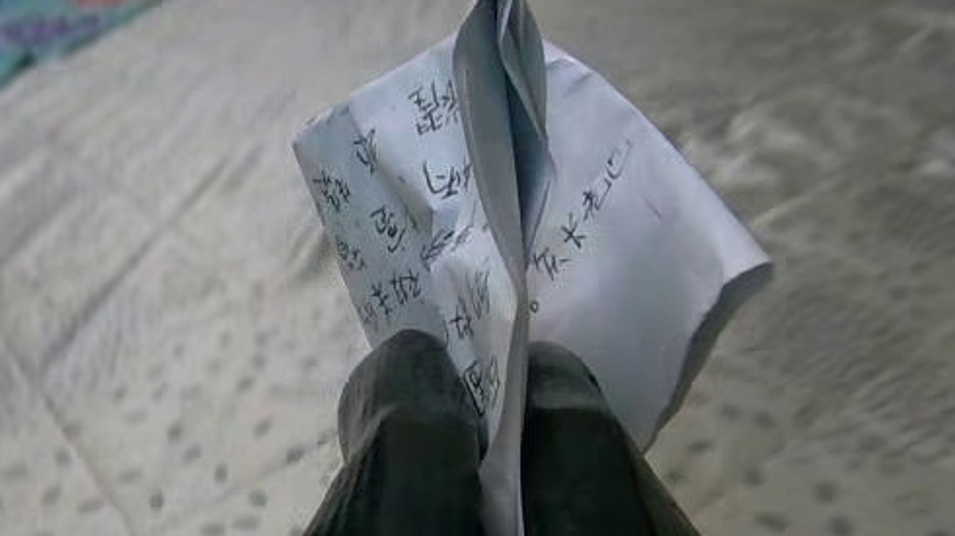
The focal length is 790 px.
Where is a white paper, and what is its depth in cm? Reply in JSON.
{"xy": [609, 252], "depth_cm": 10.3}
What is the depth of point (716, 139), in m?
0.477
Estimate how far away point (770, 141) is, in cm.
46.9
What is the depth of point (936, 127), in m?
0.476
